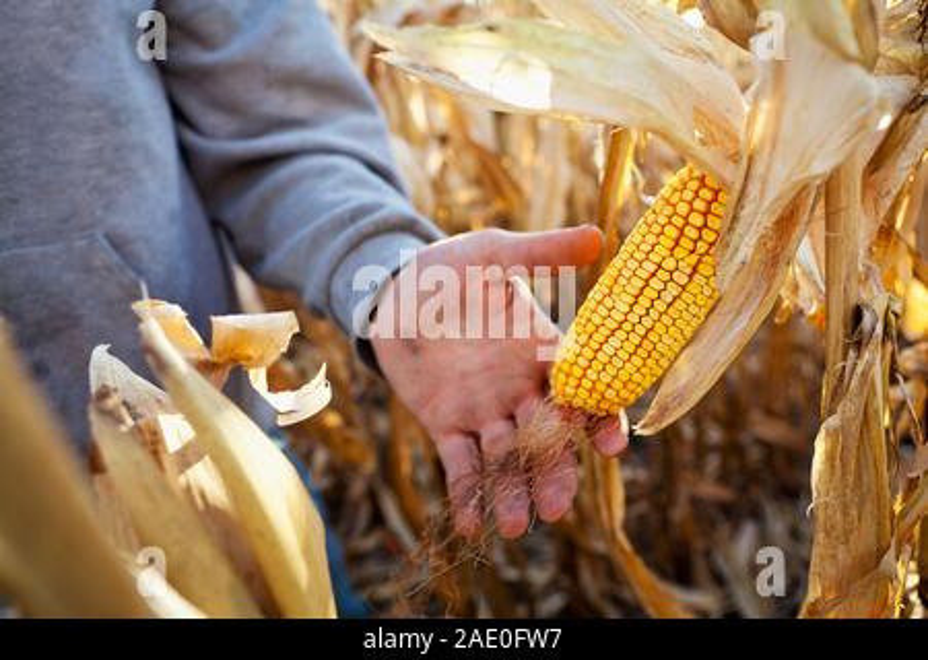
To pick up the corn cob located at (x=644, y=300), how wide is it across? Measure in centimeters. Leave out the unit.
5.5
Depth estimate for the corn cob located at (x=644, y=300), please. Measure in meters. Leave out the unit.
0.770
